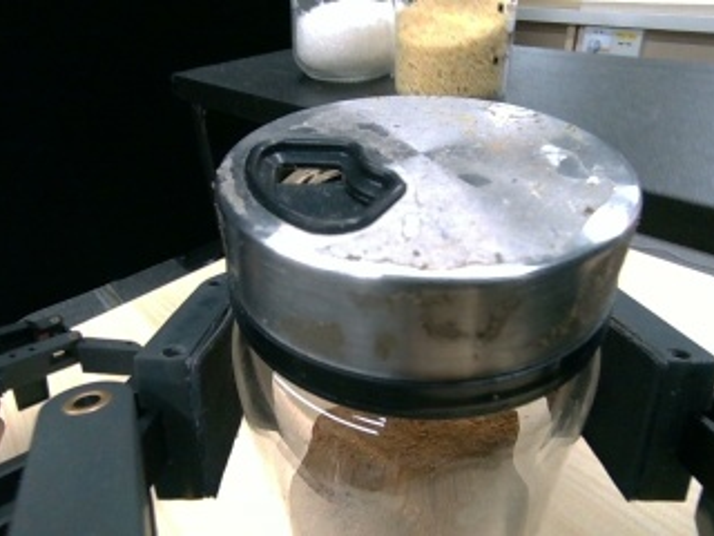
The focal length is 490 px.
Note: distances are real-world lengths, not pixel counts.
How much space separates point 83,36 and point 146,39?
10.7 cm

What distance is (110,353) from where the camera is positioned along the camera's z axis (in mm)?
301

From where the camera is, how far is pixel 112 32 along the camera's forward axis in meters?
0.865

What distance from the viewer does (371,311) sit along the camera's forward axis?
0.052m

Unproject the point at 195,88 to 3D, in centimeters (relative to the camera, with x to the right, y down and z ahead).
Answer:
(-10.6, -11.8, 31.8)

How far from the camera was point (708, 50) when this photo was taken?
1.299 m

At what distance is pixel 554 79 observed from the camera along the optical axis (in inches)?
10.52

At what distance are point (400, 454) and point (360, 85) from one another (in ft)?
0.817

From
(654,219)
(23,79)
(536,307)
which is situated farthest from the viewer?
(23,79)

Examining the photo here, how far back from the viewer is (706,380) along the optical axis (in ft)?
0.222

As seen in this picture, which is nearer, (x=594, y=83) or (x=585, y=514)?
(x=594, y=83)

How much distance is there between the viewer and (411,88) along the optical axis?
0.771 feet

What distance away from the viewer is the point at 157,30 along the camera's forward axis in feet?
2.974

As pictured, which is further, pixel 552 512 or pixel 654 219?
pixel 552 512

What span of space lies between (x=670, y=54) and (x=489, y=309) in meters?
1.693

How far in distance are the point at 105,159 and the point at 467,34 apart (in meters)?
0.932

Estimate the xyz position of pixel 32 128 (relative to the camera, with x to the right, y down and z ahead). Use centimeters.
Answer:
(-57.7, -24.8, 85.8)

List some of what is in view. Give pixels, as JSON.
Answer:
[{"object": "clear glass jar", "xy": [422, 369]}]
